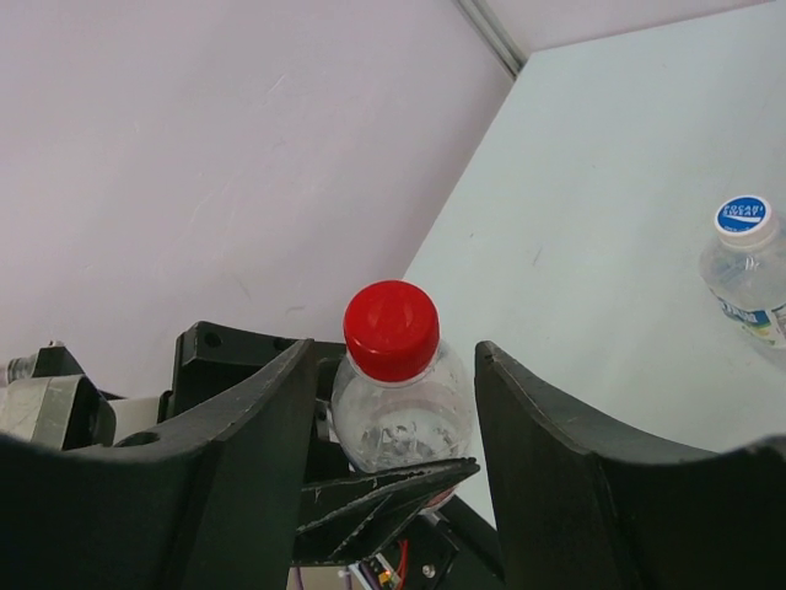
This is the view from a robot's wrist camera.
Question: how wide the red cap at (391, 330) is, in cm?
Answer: 3.1 centimeters

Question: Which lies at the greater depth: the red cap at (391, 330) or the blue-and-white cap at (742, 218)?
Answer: the blue-and-white cap

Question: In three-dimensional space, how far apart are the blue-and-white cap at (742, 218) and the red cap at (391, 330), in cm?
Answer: 25.3 centimeters

